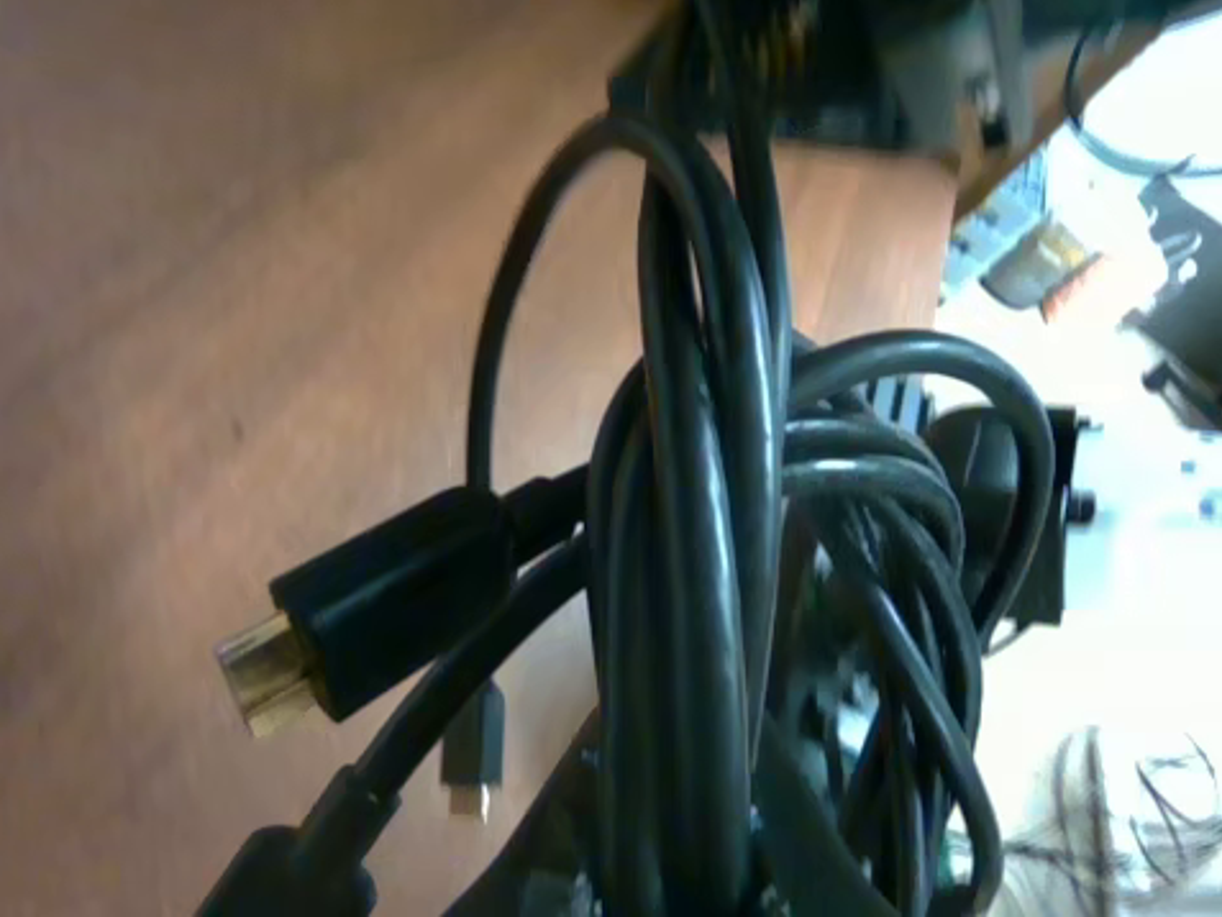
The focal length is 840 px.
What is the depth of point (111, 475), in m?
0.325
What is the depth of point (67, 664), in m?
0.289
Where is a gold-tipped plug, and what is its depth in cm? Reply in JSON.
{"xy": [260, 657], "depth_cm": 10.5}
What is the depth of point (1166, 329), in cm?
266.3
